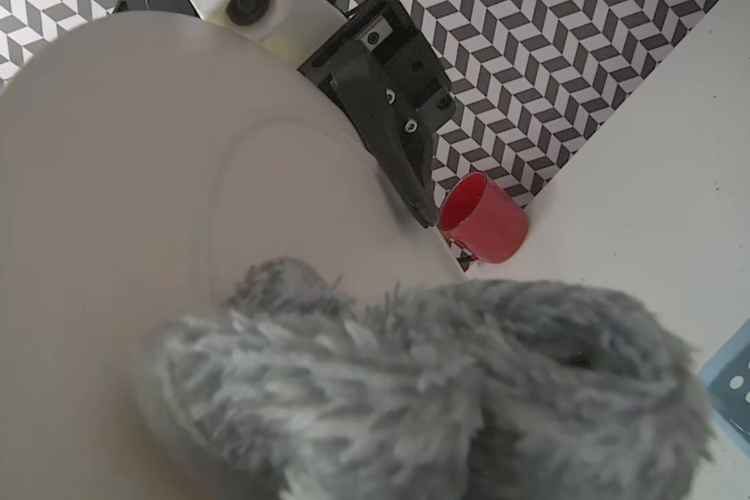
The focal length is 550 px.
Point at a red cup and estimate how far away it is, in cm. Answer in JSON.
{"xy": [483, 221], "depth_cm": 65.9}
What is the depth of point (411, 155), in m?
0.256
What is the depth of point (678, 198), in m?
0.522
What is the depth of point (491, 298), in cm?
8.9
